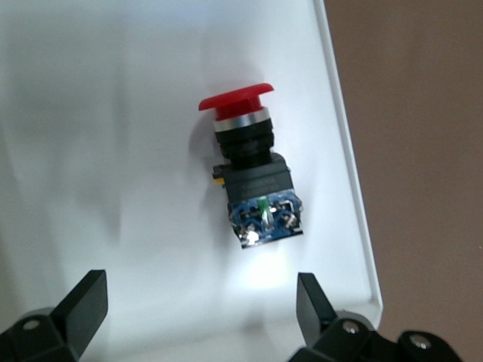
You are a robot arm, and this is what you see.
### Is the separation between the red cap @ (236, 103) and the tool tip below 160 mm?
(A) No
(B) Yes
B

